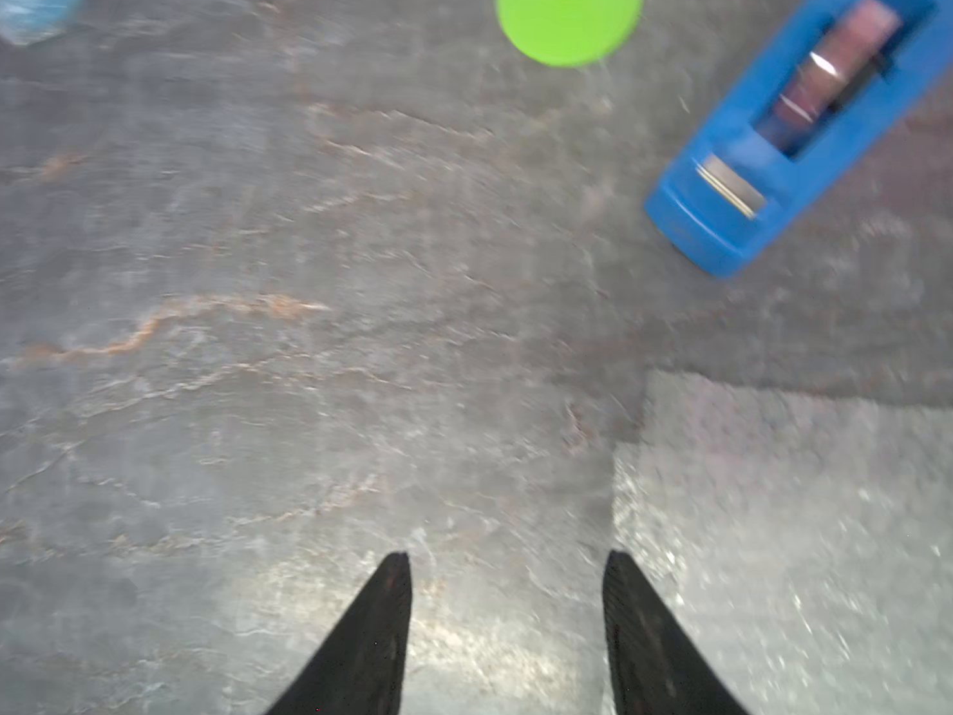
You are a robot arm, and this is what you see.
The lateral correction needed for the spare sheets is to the right.
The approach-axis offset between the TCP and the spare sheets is 65 millimeters.
